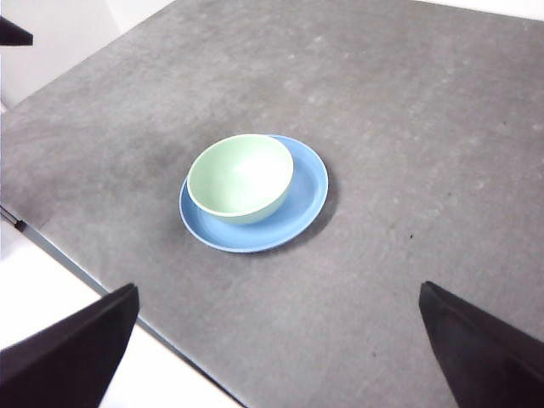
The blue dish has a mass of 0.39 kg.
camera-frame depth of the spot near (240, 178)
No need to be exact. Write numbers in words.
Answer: fifty-four centimetres
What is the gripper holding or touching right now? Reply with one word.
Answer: Nothing
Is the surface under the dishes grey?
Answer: Yes, the surface is grey.
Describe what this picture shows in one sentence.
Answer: A pale green bowl sits on a blue plate on a dark grey surface, with two dark gripper fingers at the lower edges of the view.
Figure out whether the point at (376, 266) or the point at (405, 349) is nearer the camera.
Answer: the point at (405, 349)
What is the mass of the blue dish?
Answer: The blue dish has a mass of 0.39 kg.
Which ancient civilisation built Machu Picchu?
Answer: The Inca civilisation built Machu Picchu.
